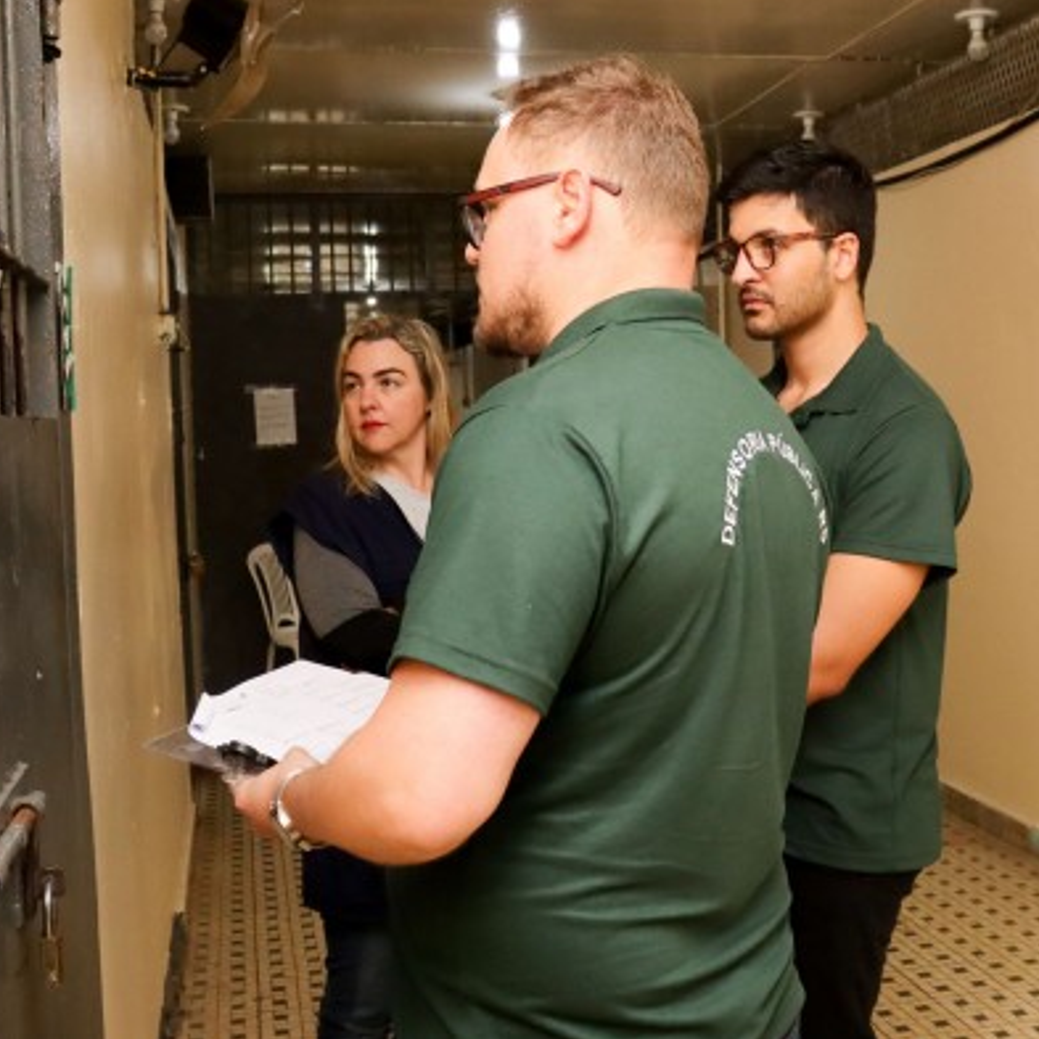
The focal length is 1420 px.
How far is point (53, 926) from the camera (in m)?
1.253
